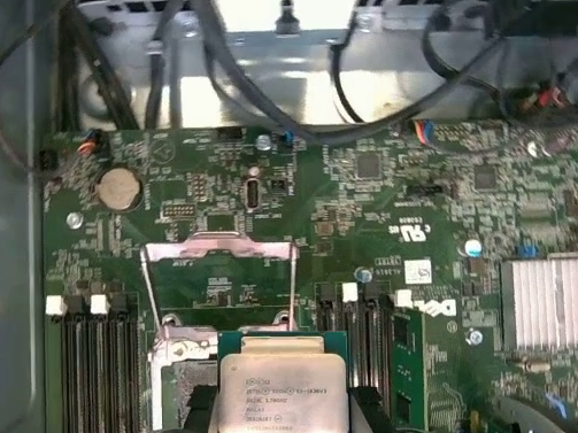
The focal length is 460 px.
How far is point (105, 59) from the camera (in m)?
0.236
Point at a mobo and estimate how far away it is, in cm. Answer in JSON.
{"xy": [414, 188], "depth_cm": 22.1}
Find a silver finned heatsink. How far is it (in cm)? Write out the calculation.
Location: (553, 301)
Opposite edges: (553, 259), (557, 350)
Size in pixels = sqrt((557 - 553)^2 + (350 - 259)^2) = 91 px
Actual size ≈ 4.3 cm
Depth = focal length * actual size / size in pixels = 460 * 4.3 / 91 = 21.7 cm
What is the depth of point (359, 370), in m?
0.220
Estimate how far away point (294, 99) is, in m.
0.242
